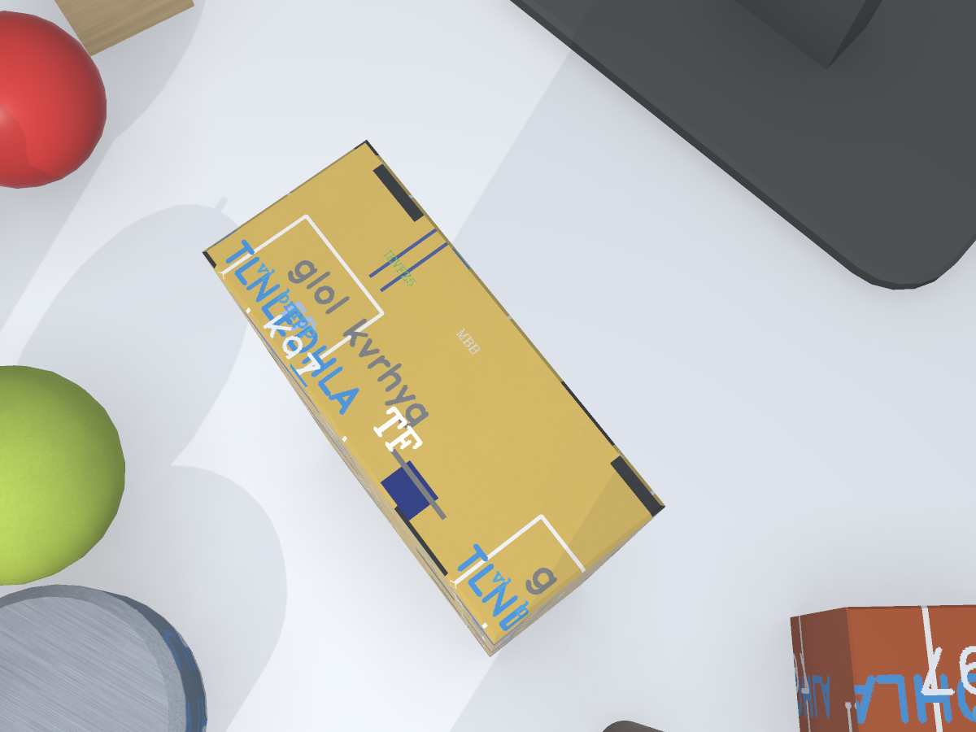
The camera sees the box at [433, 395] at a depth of 20.6 centimetres.
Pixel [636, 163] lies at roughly 41.9 centimetres from the camera.
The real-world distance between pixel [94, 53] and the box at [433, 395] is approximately 29.5 centimetres.
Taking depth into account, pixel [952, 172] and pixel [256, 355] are 26.3 centimetres apart.
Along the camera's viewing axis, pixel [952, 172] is 40.8 centimetres out.
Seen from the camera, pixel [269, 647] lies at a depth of 37.1 centimetres.
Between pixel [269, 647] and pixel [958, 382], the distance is 25.9 centimetres.
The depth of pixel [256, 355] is 39.9 centimetres.
